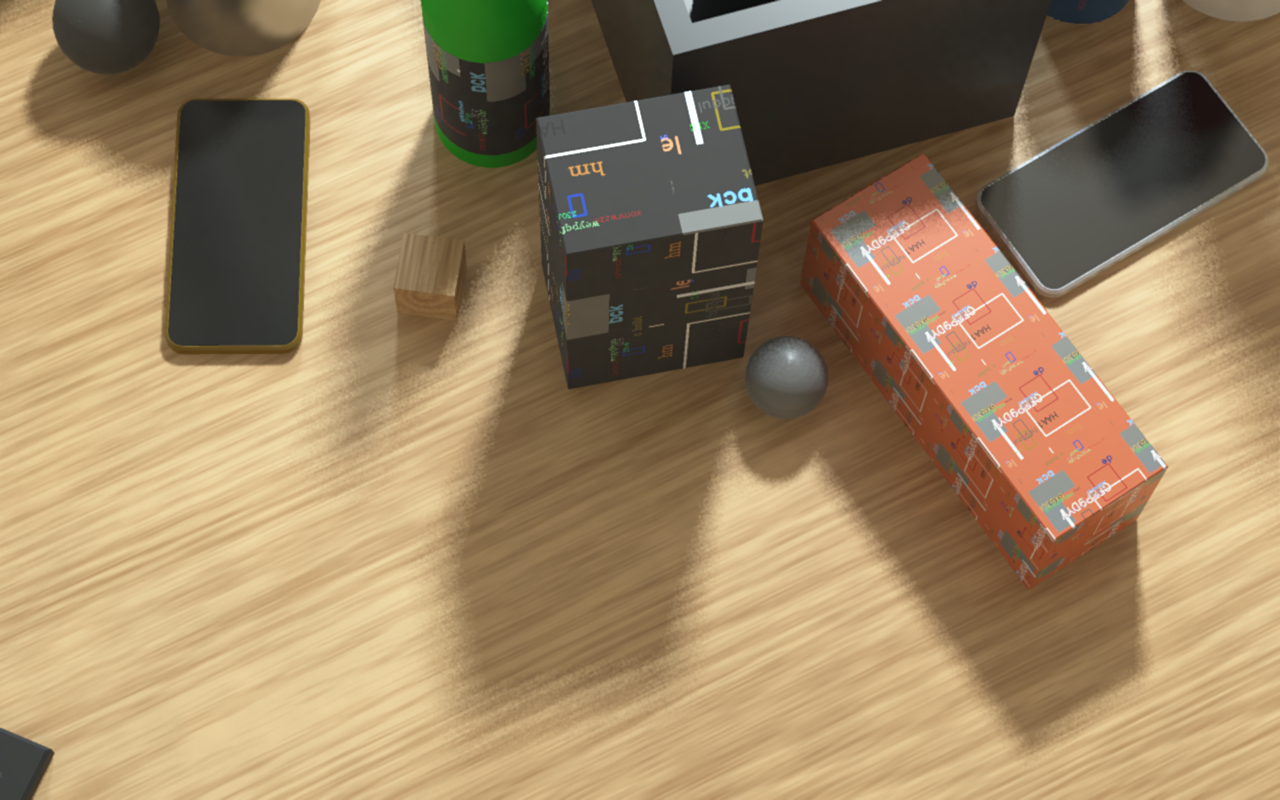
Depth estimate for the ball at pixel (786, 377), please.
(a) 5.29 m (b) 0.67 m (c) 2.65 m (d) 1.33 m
d

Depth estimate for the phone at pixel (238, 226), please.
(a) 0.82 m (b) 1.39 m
b

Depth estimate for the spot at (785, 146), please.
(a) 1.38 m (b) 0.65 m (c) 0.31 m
a

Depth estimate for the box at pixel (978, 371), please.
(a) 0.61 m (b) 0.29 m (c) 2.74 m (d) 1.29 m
d

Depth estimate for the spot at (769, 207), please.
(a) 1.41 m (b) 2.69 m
a

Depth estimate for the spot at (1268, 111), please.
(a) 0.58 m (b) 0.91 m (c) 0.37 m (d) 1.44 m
d

